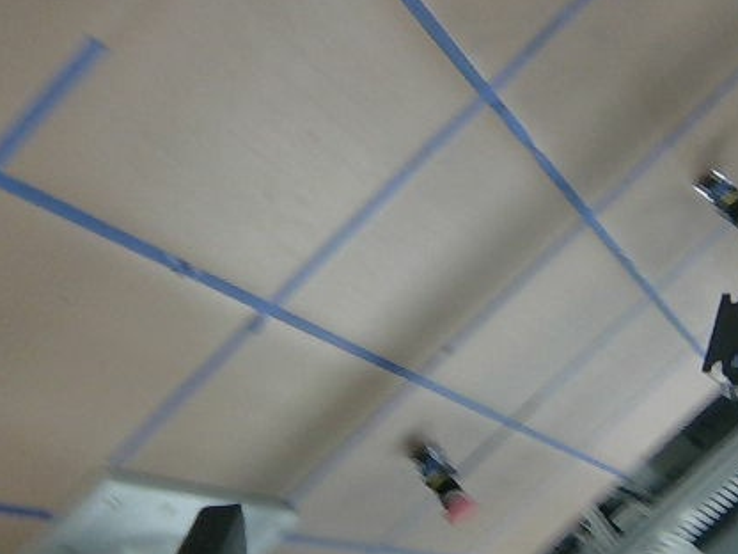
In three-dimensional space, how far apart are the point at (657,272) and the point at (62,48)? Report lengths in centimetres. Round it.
45 centimetres

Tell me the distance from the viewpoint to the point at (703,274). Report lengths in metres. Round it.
0.65 metres

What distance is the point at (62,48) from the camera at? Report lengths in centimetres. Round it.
39 centimetres

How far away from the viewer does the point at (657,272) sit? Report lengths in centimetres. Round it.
63 centimetres

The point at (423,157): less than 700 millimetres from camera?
yes

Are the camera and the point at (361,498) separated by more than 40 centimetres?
yes

